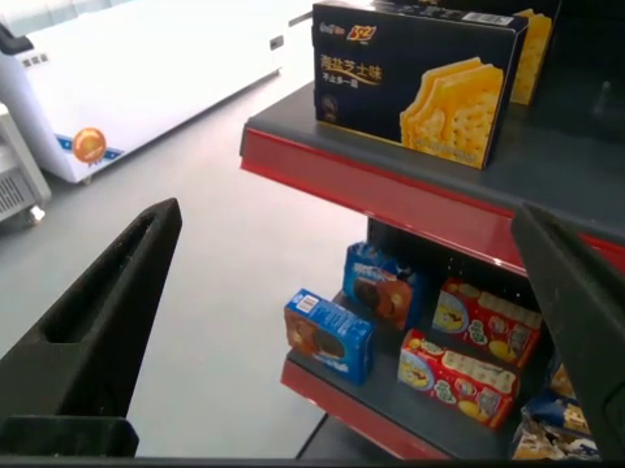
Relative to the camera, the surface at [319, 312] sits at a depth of 62 cm.
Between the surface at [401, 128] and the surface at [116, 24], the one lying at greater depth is the surface at [116, 24].
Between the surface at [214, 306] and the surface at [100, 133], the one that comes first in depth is the surface at [214, 306].
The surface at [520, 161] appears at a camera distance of 33 cm.
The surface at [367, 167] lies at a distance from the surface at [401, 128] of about 4 cm.
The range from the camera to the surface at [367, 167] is 34 cm.
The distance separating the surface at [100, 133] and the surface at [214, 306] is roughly 102 cm.
